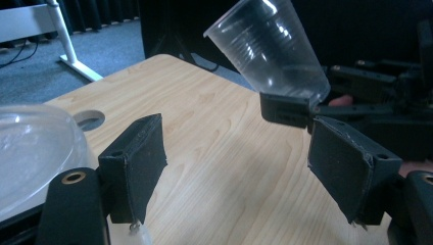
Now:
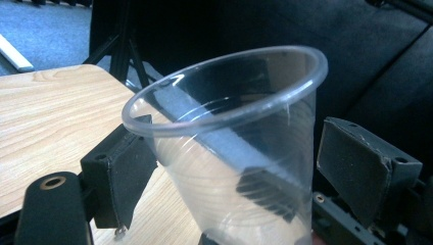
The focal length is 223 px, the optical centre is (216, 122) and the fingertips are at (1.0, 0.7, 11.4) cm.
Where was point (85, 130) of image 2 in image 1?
[174, 98]
